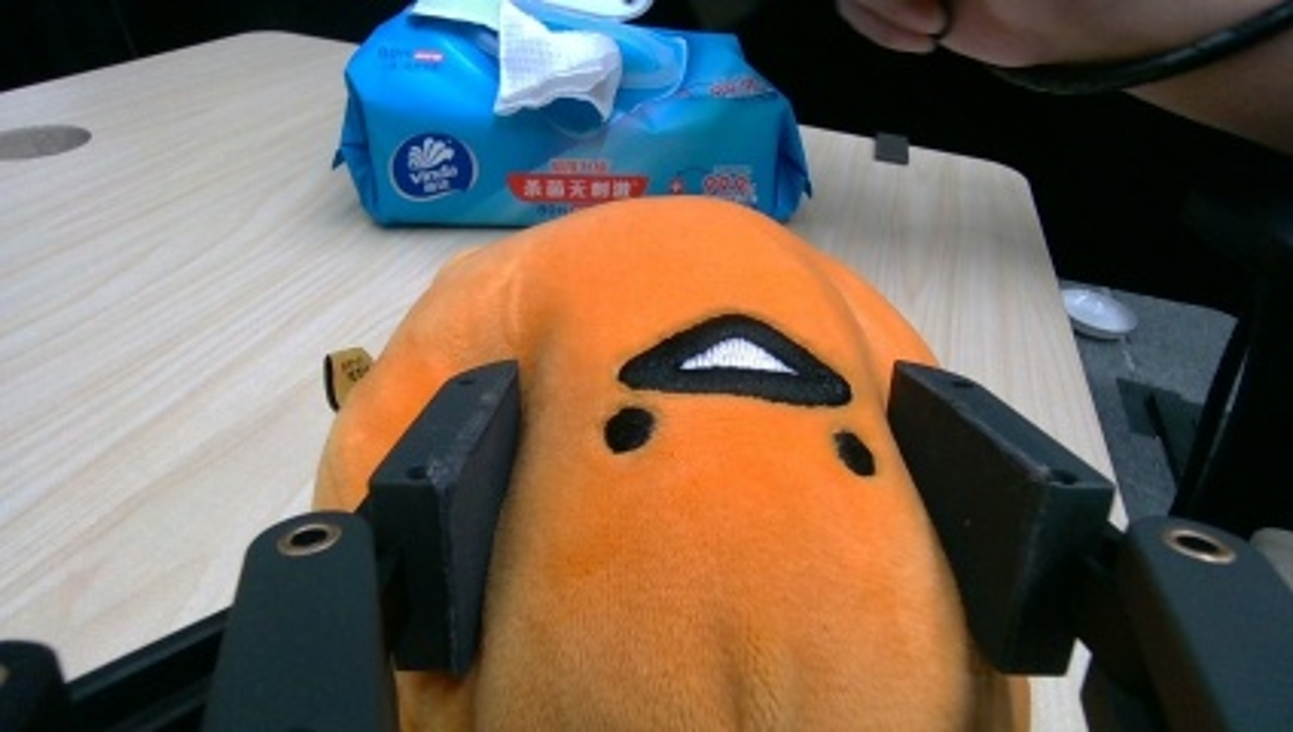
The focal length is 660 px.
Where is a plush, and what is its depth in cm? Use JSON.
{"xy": [721, 587], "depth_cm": 7.1}
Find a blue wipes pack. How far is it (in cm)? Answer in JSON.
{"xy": [535, 111], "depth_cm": 27.2}
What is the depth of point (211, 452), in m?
0.193
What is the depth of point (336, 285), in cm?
26.4
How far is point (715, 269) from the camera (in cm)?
10.9
